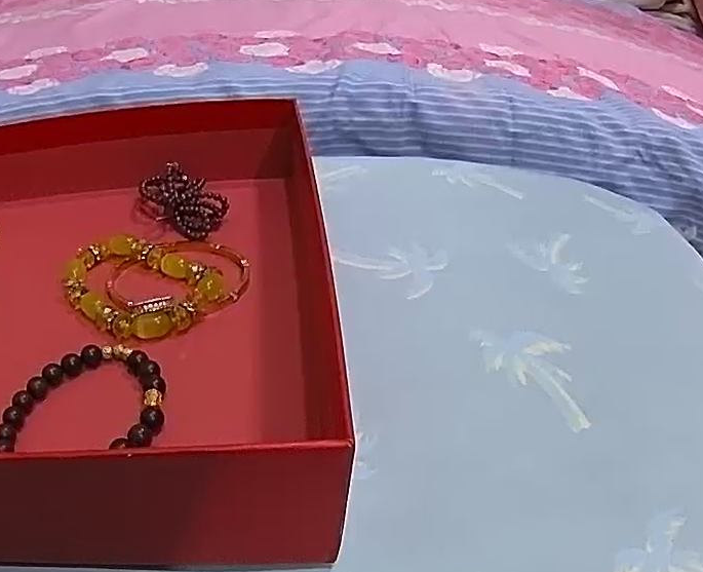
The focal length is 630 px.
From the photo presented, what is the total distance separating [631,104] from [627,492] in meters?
0.367

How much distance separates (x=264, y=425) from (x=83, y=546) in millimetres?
73

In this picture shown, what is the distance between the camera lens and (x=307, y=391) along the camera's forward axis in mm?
214

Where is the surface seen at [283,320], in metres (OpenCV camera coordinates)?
(-0.026, 0.014, 0.246)

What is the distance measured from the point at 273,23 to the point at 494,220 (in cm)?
33.7

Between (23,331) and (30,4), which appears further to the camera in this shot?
(30,4)

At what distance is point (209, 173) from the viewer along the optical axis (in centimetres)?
34.1

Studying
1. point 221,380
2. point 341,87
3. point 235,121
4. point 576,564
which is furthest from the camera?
point 341,87

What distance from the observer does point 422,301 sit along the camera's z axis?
26.4 centimetres

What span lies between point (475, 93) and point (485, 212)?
124mm

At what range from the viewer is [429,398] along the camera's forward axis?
0.218m

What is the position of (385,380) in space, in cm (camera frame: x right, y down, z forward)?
(1.2, 3.3, 22.3)

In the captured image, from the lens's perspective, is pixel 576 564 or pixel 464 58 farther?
pixel 464 58

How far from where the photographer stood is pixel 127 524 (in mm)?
141

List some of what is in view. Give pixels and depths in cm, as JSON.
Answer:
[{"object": "red tray", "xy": [20, 508], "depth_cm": 13.2}, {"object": "table", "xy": [584, 478], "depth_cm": 19.5}, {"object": "pink-and-blue bed", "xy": [327, 26], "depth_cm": 55.2}]

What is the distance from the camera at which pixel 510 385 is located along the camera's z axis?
228mm

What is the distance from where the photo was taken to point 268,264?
10.98 inches

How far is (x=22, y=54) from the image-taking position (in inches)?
19.25
